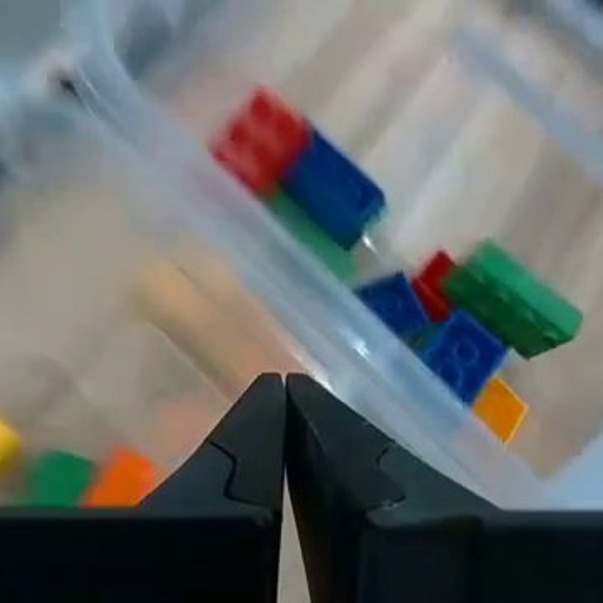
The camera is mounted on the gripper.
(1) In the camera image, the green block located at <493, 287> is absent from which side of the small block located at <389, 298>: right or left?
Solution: left
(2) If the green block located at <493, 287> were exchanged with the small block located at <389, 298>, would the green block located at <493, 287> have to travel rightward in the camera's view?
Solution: no
